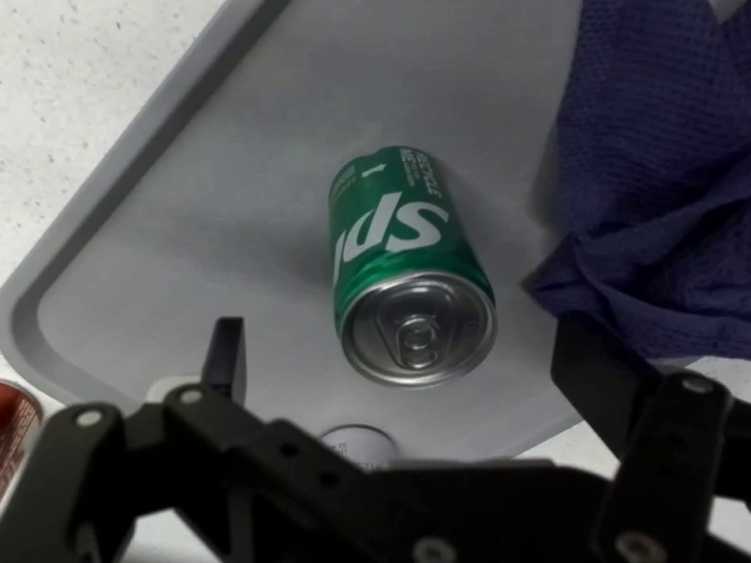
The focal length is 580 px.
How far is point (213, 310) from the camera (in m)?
0.332
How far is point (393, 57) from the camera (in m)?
0.249
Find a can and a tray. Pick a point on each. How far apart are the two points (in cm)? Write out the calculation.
Can: pixel (393, 225), depth ≈ 20.9 cm
Tray: pixel (255, 169), depth ≈ 28.2 cm
Gap in the image plane ≈ 6.4 cm
Depth gap = 28.2 - 20.9 = 7.3 cm
Distance = √(gap in the image plane² + depth gap²) = √(6.4² + 7.3²) = 9.7 cm
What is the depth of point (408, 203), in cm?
21.9
